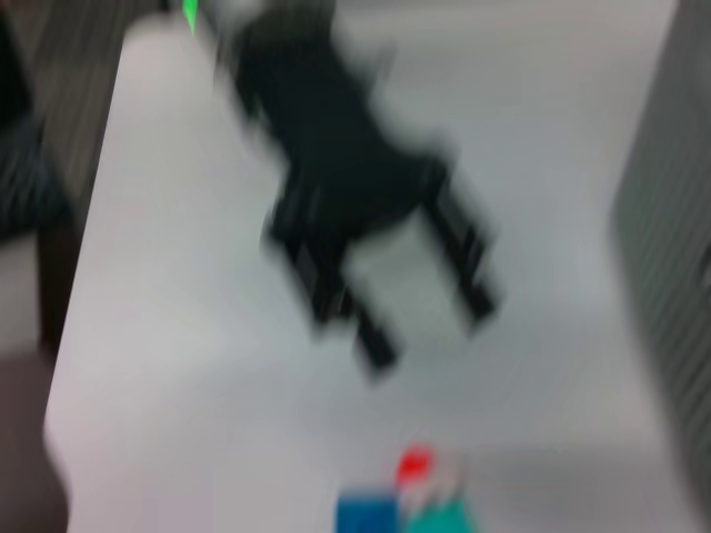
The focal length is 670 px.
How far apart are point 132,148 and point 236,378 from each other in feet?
0.810

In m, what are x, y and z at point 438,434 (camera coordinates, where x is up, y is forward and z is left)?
(-0.094, 0.385, -0.043)

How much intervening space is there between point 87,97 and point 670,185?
6.119 feet

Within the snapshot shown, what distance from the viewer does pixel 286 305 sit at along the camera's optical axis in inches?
17.63

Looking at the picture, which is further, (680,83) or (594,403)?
(594,403)

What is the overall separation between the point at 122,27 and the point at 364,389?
80.76 inches

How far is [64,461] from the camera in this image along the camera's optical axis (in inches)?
15.06

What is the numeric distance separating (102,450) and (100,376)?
5.1cm

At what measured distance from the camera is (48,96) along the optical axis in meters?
1.914

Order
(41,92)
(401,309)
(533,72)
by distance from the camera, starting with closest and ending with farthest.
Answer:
1. (401,309)
2. (533,72)
3. (41,92)

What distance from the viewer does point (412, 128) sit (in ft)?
1.831

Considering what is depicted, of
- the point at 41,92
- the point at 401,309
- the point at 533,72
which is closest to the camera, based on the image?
the point at 401,309

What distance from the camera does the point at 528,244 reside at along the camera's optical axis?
473 millimetres

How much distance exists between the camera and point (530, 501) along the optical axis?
14.13 inches

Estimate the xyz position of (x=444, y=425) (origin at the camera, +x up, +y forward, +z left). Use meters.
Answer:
(-0.090, 0.388, -0.048)

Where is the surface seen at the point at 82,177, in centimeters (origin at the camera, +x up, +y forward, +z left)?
(23.0, 167.7, 69.0)

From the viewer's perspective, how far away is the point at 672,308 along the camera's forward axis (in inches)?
13.27

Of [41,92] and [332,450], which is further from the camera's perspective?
[41,92]

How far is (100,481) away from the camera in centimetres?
37.4

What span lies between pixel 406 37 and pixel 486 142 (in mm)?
167

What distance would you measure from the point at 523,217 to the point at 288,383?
21.1 centimetres

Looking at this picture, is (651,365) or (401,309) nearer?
(651,365)

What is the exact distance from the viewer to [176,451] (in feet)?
1.260
